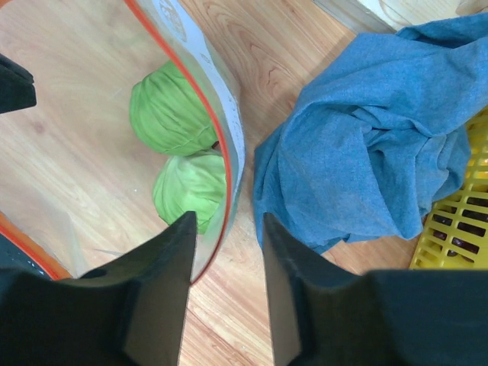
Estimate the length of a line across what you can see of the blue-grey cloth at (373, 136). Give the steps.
Actual size ~ 20.9 cm
Opposite edges: (255, 155), (464, 123)
Size in the image = sqrt((464 - 255)**2 + (155 - 123)**2) = 211 px
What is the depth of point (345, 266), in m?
0.397
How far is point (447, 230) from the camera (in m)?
0.337
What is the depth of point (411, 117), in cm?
27.1
